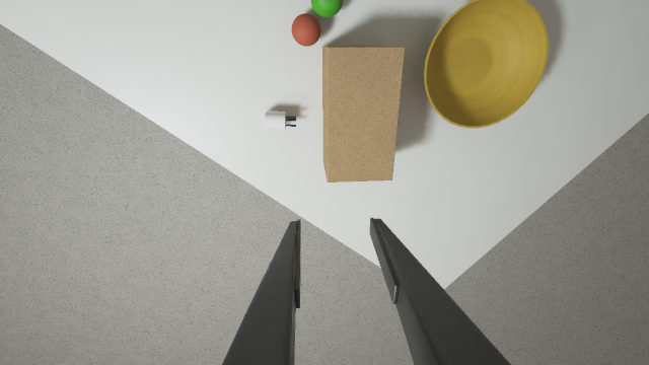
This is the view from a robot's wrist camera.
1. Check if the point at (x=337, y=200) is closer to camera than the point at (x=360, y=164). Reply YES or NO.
NO
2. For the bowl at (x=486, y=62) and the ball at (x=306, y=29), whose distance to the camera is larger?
bowl
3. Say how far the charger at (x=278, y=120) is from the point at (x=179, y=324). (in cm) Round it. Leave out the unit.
166
